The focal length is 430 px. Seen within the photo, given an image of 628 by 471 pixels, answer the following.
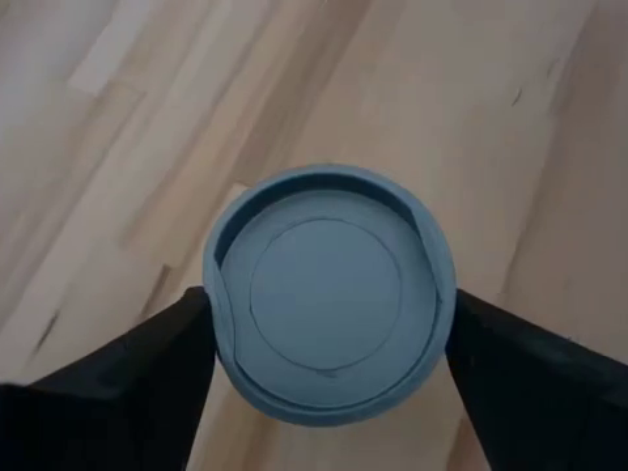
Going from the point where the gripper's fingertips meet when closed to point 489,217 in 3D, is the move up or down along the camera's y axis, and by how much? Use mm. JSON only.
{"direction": "up", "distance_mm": 28}

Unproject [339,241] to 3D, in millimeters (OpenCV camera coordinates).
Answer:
(7, 2, 113)

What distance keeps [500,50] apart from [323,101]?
0.099 m

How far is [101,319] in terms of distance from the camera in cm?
19.9

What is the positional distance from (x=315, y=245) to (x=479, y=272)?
0.372 feet

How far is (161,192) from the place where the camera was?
0.217 metres

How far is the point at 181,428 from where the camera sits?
0.078m

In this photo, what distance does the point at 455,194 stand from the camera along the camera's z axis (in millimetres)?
208

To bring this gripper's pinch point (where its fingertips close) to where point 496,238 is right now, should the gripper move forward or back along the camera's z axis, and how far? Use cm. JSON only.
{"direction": "forward", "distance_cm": 9.1}

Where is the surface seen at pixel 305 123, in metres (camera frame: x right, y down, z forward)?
(-0.005, -0.059, 0.225)

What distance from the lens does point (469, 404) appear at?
94mm

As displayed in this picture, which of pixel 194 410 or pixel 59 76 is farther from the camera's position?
pixel 59 76

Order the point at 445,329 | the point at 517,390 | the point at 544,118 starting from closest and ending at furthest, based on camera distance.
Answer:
the point at 517,390 → the point at 445,329 → the point at 544,118

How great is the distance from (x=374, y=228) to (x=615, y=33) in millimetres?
213

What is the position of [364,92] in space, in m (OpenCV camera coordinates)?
(0.027, -0.077, 0.228)

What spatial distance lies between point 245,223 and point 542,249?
0.490 ft

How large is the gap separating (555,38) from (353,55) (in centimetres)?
10.8

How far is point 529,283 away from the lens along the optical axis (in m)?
0.194

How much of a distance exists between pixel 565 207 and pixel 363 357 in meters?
0.152

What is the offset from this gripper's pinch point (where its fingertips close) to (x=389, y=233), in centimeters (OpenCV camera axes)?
(1.4, -2.1, 0.3)

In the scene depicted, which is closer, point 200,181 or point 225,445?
point 225,445

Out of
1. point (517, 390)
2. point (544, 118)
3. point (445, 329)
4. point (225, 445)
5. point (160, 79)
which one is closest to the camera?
point (517, 390)

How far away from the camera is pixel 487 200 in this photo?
0.676 ft

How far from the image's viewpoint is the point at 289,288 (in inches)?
4.29

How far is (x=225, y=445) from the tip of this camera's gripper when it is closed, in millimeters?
109

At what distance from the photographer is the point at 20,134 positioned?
0.234 m

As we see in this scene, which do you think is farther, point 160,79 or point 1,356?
point 160,79
